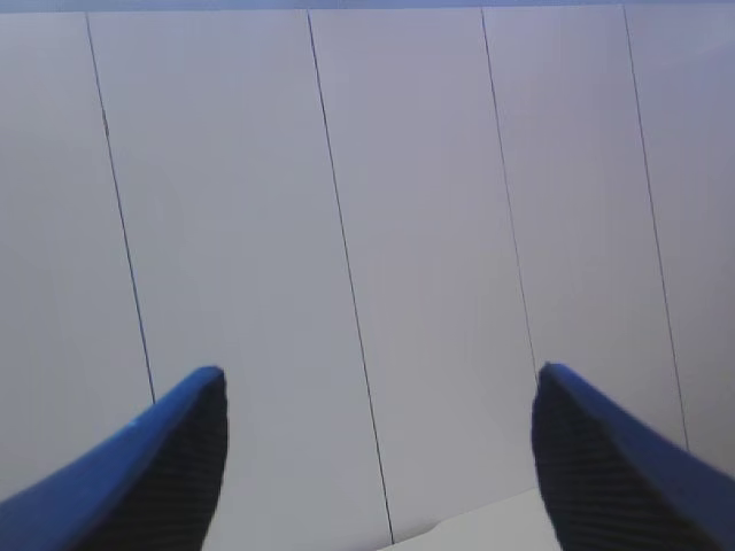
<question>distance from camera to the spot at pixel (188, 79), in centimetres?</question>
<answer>I'd say 102.1 centimeters.</answer>
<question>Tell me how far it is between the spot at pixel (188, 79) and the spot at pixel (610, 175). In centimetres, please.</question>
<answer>Best guess: 96.8 centimeters.</answer>
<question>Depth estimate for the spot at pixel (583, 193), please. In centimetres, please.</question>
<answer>I'd estimate 133.2 centimeters.</answer>
